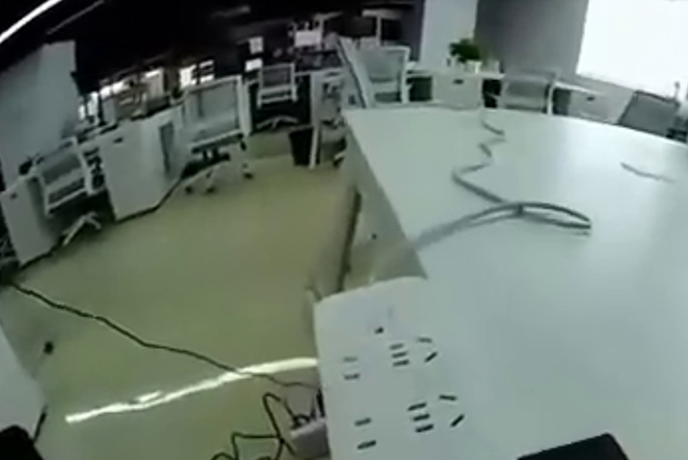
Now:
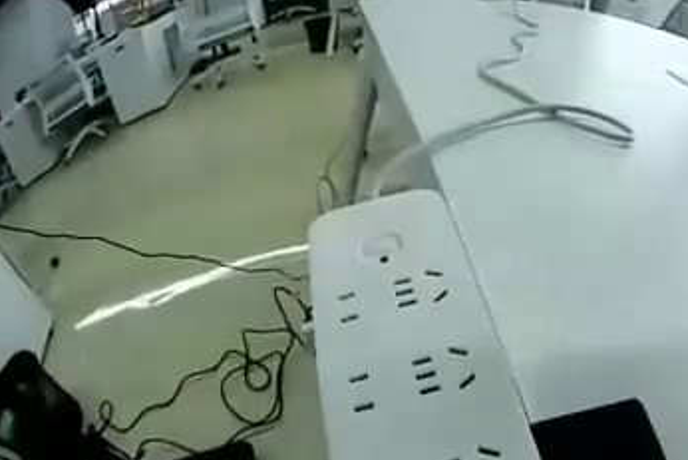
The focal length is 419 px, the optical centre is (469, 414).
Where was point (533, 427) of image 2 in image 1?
[520, 459]
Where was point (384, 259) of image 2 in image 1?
[380, 330]
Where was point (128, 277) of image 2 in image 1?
[120, 372]
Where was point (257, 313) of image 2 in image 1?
[246, 418]
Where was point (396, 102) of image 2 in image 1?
[381, 203]
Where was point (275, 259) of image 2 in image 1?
[263, 369]
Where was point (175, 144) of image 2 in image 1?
[168, 245]
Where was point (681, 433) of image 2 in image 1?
out of view
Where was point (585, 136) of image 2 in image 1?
[550, 228]
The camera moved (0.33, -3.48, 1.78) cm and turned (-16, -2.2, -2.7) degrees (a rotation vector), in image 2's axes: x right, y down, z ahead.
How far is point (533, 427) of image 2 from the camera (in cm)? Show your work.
Same point in image 1: (520, 459)
Lens distortion: small
Without the rotation = (520, 459) rotated by (16, 2.2, 2.7) degrees = (538, 344)
Parallax in y = 344 - 427 = -83 px
Pixels from centre = 344 - 414 = -70 px
Depth = (focal length · move down - pixels from centre · move ahead) / parallax = (419 · (-3.48) - (-70) · 1.78) / (-83) = (-1458.12 - (-124.6)) / (-83) = -1333.52 / (-83) = 16.1 cm
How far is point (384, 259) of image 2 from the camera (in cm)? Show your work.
Same point in image 1: (380, 330)
Lens distortion: too large to triangulate
Depth by eye ≈ 18.1 cm
